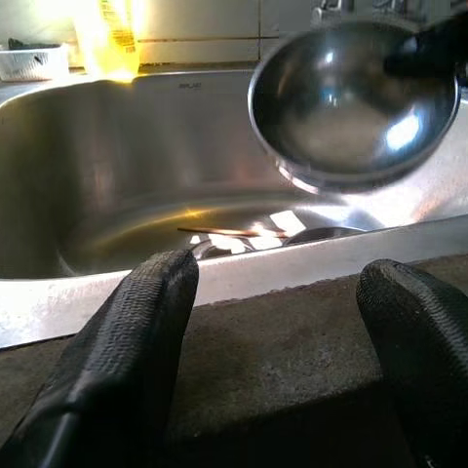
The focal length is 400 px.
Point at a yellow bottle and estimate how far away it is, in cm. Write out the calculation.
Position in the image: (103, 21)
Opposite edges: (78, 40), (136, 40)
Size in the image = 136 - 78 = 58 px
True size ≈ 7.0 cm
Depth = focal length × true size / size in the image = 400 × 7.0 / 58 = 48.3 cm
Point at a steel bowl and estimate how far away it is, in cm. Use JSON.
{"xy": [343, 127], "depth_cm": 30.4}
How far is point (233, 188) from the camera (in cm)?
62.5
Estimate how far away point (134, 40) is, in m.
0.503
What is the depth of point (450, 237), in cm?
15.4
